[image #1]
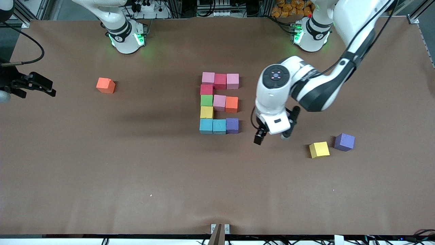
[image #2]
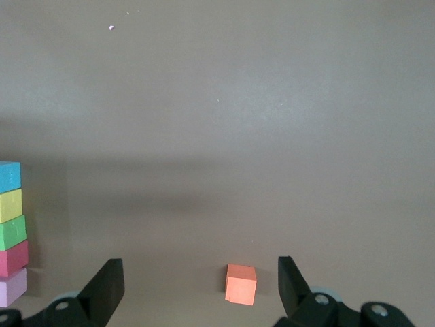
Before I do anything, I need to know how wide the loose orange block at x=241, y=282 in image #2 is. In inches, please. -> Close to 2.7 in.
